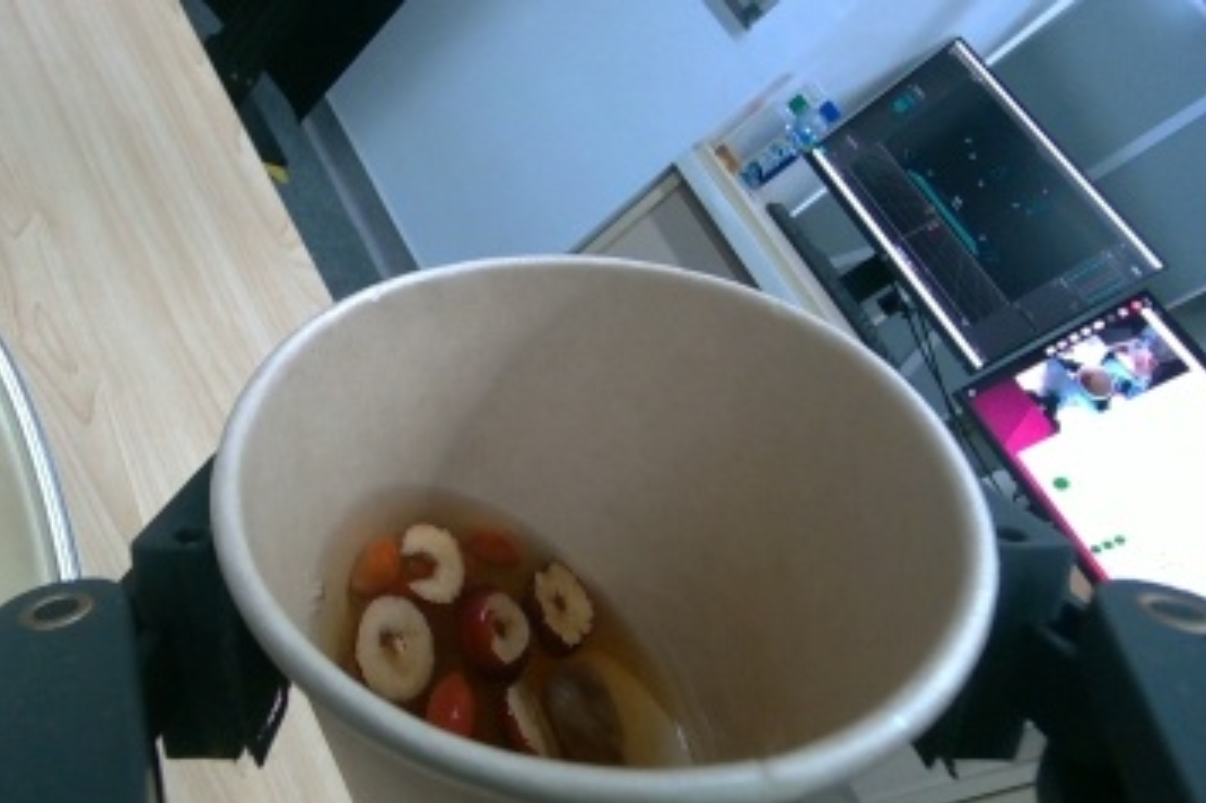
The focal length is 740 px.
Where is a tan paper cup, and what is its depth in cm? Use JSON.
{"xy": [604, 398], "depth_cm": 11.4}
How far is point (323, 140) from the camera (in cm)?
175.5
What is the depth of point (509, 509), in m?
0.126
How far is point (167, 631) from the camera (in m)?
0.070
